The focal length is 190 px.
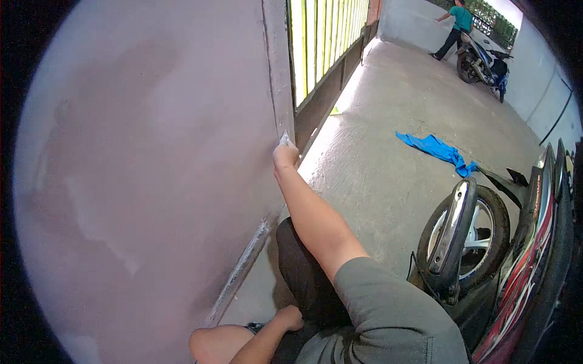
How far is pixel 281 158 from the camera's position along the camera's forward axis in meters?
0.456

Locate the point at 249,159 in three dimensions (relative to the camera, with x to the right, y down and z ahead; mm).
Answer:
(-131, -63, 459)

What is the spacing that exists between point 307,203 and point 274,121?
232 mm

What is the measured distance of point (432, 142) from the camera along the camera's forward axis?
107.7 cm

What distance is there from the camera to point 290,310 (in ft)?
1.400

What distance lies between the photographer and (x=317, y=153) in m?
1.007

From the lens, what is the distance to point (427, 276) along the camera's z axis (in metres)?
0.443

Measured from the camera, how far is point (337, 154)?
1015 mm

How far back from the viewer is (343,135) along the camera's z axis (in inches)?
42.69

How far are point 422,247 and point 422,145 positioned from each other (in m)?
0.691

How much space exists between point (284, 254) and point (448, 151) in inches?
51.50

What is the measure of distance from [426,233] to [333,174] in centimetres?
57.7

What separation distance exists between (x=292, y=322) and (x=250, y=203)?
37.5 cm

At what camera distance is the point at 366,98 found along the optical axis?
126.7 cm

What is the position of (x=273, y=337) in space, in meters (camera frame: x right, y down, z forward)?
(-0.066, 0.363, 0.331)

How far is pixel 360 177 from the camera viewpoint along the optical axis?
93.9 cm

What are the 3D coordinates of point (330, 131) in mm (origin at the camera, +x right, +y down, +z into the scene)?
(175, -322, 1096)

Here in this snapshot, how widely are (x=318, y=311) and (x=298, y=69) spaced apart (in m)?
0.671
